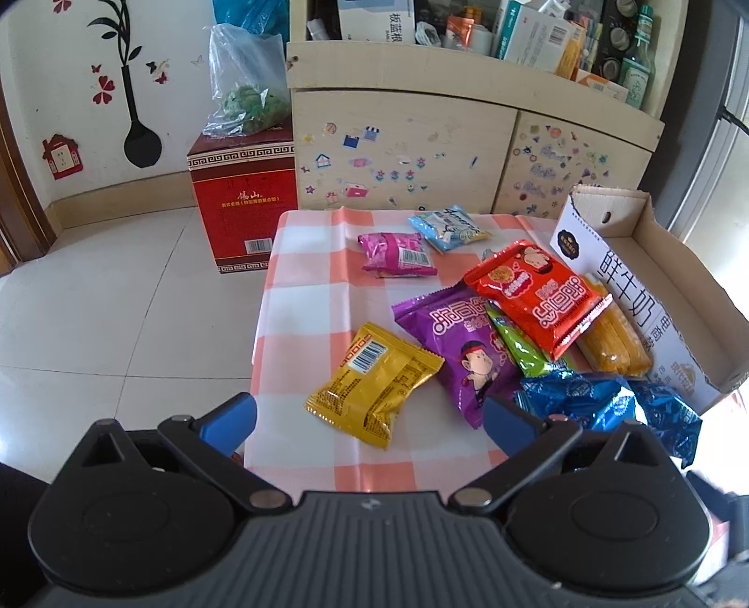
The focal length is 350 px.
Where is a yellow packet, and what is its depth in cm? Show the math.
Location: (375, 384)
Edge pixels: (341, 362), (403, 403)
Apparent size = sqrt((403 - 341)^2 + (403 - 362)^2) = 74 px
True size ≈ 5.3 cm
Distance = focal length * true size / apparent size = 350 * 5.3 / 74 = 25.1 cm
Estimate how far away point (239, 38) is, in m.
0.43
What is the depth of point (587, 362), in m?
0.27
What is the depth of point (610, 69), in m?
0.34
